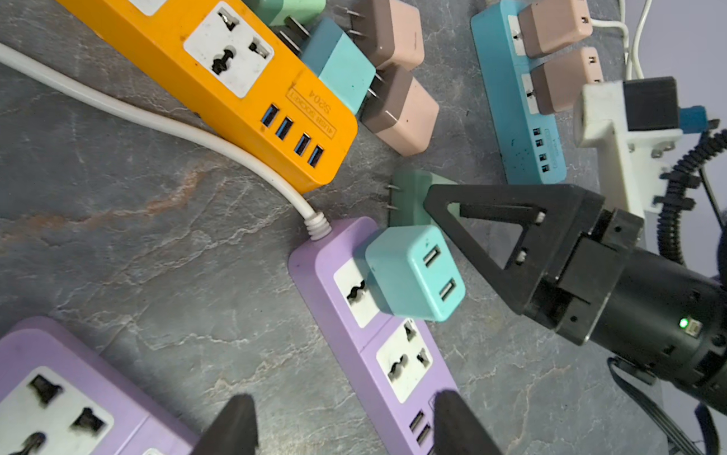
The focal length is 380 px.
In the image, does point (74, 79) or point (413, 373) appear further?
point (413, 373)

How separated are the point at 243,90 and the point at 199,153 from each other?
4.1cm

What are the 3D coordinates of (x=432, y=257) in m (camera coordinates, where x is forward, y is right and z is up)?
(0.185, 0.032, -0.013)

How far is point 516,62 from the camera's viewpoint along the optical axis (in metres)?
0.330

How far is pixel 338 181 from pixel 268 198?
0.166 ft

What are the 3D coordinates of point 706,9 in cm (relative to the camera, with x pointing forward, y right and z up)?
(55.1, 48.4, 29.2)

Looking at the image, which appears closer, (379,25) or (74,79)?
(74,79)

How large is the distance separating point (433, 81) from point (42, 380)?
0.974 ft

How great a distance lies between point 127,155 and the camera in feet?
0.564

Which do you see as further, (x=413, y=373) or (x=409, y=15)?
(x=409, y=15)

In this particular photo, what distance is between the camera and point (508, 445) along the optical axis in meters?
0.329

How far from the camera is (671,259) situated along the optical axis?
0.747 ft

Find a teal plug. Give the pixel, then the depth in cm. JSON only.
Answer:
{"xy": [415, 271], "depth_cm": 17.7}

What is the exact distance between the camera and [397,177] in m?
0.267

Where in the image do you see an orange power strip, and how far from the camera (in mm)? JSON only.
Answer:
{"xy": [194, 28], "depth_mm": 165}

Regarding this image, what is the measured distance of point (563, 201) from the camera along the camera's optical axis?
0.204 meters

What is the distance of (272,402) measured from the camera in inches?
8.23

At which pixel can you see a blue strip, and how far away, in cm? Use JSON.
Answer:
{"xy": [514, 115], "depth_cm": 33.9}

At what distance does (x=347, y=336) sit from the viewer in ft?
0.681

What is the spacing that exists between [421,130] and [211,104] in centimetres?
14.0
